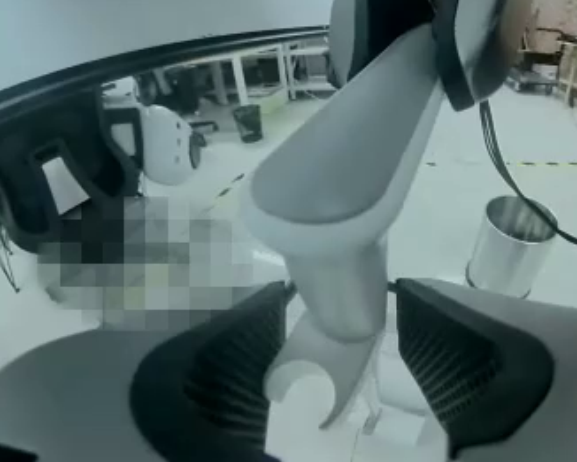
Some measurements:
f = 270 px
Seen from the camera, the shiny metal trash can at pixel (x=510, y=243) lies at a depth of 61.6 cm.
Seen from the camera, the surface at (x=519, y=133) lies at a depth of 153.7 cm.
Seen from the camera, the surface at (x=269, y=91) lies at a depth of 270.4 cm.
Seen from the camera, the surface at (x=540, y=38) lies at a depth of 180.5 cm.
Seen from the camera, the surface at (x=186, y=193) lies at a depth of 166.7 cm.
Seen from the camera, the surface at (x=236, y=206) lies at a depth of 148.3 cm.
